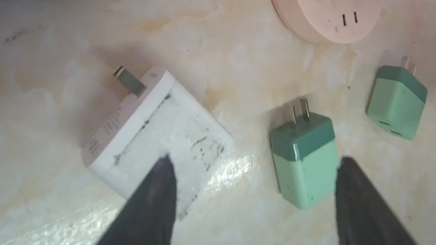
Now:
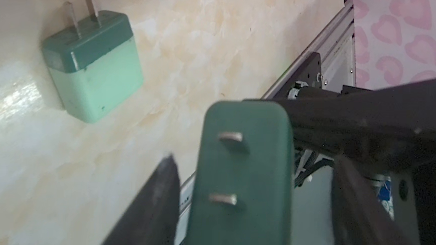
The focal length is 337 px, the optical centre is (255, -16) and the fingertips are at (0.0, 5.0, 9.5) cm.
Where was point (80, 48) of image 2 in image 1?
[300, 141]
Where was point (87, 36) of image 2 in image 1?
[304, 132]
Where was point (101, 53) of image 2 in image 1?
[313, 149]
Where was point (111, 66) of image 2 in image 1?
[319, 162]
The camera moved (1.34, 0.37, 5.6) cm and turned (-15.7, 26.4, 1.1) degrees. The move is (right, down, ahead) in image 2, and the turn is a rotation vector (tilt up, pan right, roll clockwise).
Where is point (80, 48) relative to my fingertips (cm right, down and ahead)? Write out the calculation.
Match in image 1: (300, 141)
Lens distortion: small
With the camera's turn undone = (300, 141) rotated by (15.7, -26.4, -1.1) degrees = (144, 43)
Disparity in x = 144 - 80 = 64 px
Pixels from centre = 144 - 255 = -111 px
Depth = (focal length · move right - pixels from centre · move ahead) / disparity = (337 · 1.34 - (-111) · 5.6) / 64 = (451.58 - (-621.6)) / 64 = 1073.18 / 64 = 16.8 cm
Right of the camera ≈ -8.8 cm
Down from the camera ≈ 2.9 cm
From the fingertips = (right, down, depth) - fingertips = (-8.8, 2.9, 16.8) - (0.0, 5.0, 9.5) = (-8.8, -2.1, 7.3) cm
Would the fingertips close on that exact spot? no
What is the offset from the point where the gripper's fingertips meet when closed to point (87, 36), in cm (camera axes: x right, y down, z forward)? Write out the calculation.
Match in image 1: (304, 132)
Lens distortion: small
With the camera's turn undone = (304, 132) rotated by (15.7, -26.4, -1.1) degrees = (148, 34)
Disparity in x = 148 - 87 = 61 px
Pixels from centre = 148 - 255 = -107 px
Depth = (focal length · move right - pixels from centre · move ahead) / disparity = (337 · 1.34 - (-107) · 5.6) / 61 = (451.58 - (-599.2)) / 61 = 1050.78 / 61 = 17.2 cm
Right of the camera ≈ -8.5 cm
Down from the camera ≈ 2.5 cm
From the fingertips = (right, down, depth) - fingertips = (-8.5, 2.5, 17.2) - (0.0, 5.0, 9.5) = (-8.5, -2.5, 7.7) cm
Would the fingertips close on that exact spot? no
